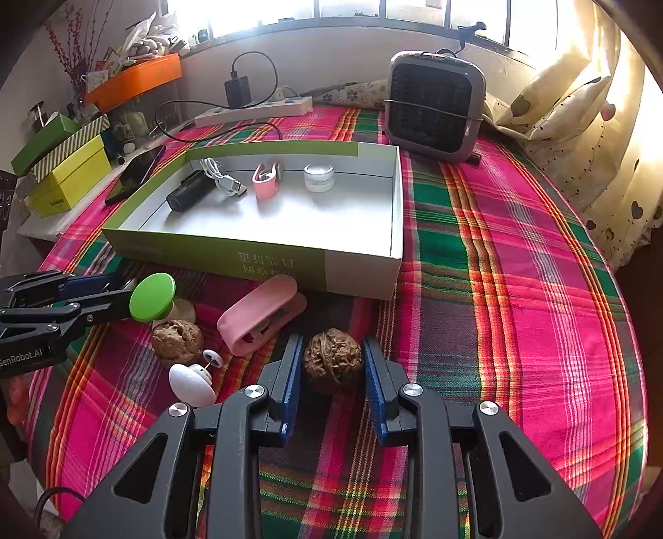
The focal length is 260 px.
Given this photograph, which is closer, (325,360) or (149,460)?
(149,460)

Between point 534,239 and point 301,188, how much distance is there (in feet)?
0.740

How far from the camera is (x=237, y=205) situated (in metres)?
0.212

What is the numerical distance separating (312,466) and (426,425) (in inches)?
2.46

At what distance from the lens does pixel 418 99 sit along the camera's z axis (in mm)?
224

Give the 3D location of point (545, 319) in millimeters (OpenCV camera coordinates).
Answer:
(151, 29, 129)

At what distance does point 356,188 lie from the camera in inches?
8.62

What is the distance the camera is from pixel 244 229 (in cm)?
19.1

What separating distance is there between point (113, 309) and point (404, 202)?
0.779 ft

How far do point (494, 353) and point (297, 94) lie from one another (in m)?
0.597

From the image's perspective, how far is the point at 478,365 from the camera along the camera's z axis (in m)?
0.117

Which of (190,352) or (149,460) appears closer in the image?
(149,460)

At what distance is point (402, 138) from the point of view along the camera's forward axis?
268 millimetres

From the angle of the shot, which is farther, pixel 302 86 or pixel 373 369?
pixel 302 86

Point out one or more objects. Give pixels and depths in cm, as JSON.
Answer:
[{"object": "green-capped knob", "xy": [152, 296], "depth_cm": 11.7}, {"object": "brown walnut", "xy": [332, 363], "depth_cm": 10.3}, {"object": "pink clip", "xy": [259, 315], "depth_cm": 11.8}]

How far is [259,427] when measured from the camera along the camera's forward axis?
66mm

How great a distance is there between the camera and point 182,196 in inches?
7.95

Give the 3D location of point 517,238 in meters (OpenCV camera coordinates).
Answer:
(0.167, -0.036, 0.180)
